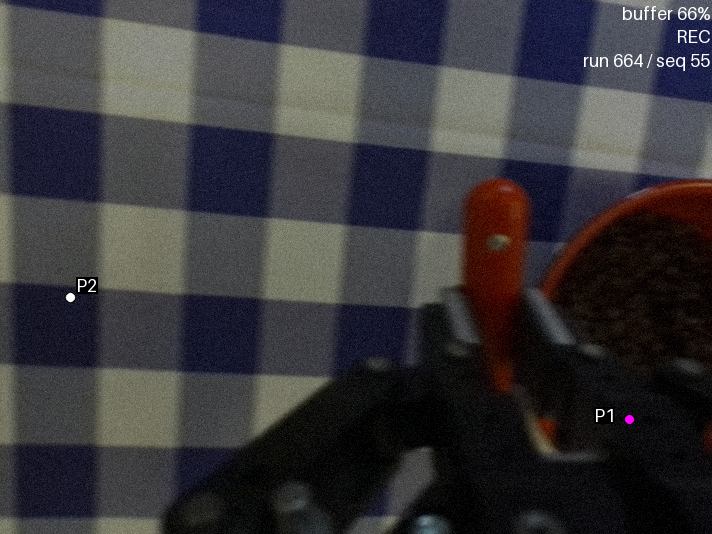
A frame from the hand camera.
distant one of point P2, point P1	point P2
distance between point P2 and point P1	275 mm
